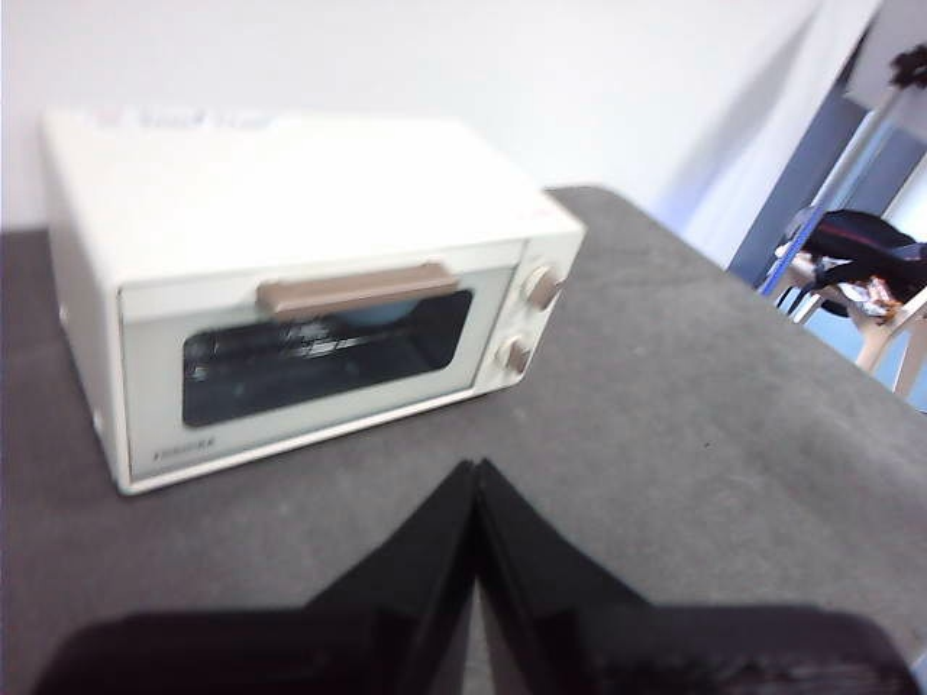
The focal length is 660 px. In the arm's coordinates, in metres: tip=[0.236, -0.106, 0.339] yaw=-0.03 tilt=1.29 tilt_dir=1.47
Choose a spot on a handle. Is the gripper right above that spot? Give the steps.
Handle: at (310, 297)
Where the gripper would land: below the image
Error right in the image ~ -0.067 m
Error up in the image ~ 0.254 m
Image right, in the arm's axes = (cos(yaw), sin(yaw)) = (cos(-0.03), sin(-0.03)) = (1.000, -0.030)
Image up, in the arm's axes = (-sin(yaw), cos(yaw)) = (0.030, 1.000)
Move = error right * image right + error up * image up = -0.067 * (1.000, -0.030) + 0.254 * (0.030, 1.000) = (-0.059, 0.256) m
Target = tip + move = (0.236, -0.106) + (-0.059, 0.256) = (0.177, 0.150) m
Length of the move = sqrt((-0.059)**2 + 0.256**2) = 0.263 m
Lined up (within 0.02 m)? 0.263 >= 0.02, so no
